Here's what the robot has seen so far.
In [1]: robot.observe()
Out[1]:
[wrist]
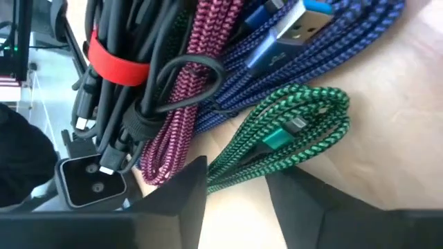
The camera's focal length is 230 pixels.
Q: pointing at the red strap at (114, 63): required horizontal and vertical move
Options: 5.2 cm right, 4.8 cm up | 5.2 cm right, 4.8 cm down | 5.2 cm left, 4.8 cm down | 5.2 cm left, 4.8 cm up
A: 5.2 cm left, 4.8 cm up
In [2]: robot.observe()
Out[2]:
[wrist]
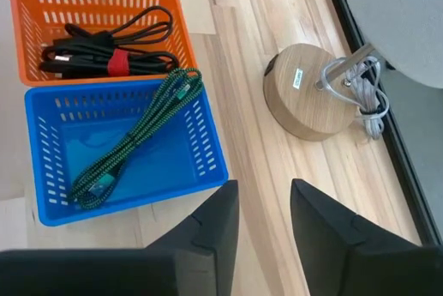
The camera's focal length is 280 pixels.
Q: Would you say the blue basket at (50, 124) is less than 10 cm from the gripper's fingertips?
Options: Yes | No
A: No
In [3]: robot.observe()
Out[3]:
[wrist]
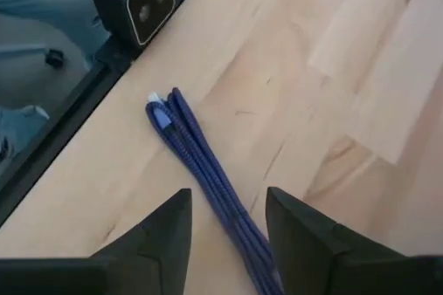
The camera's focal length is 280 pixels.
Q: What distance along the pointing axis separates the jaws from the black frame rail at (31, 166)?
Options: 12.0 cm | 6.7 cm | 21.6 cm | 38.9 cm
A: 6.7 cm
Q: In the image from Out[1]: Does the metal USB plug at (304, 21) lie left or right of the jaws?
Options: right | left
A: right
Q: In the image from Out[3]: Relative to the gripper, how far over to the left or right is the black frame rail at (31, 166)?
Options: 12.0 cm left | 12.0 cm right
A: 12.0 cm left
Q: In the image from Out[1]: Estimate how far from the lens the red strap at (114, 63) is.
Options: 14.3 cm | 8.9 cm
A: 8.9 cm
